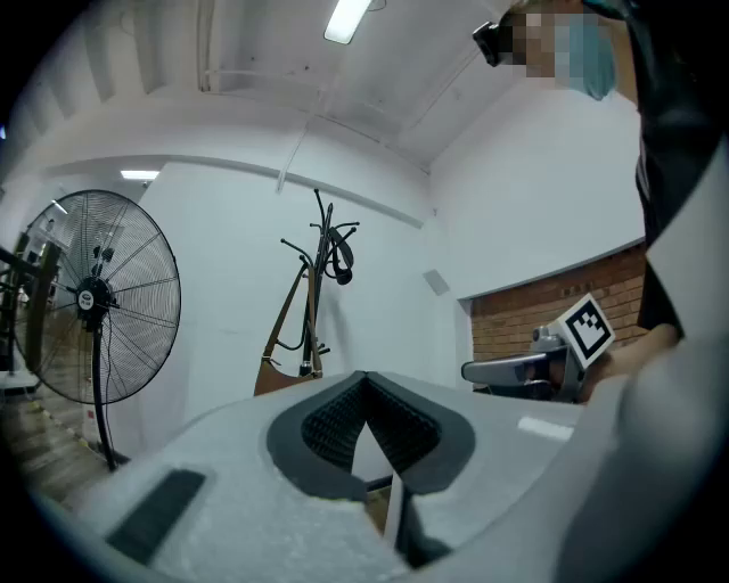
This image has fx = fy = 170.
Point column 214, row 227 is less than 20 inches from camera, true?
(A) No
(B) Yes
(A) No
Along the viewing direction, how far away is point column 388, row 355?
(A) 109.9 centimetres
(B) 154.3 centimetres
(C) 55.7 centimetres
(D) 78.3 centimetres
(A) 109.9 centimetres
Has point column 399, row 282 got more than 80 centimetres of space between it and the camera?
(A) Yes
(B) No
(A) Yes
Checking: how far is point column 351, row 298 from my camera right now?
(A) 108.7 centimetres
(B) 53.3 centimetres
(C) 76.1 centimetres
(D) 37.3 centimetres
(A) 108.7 centimetres
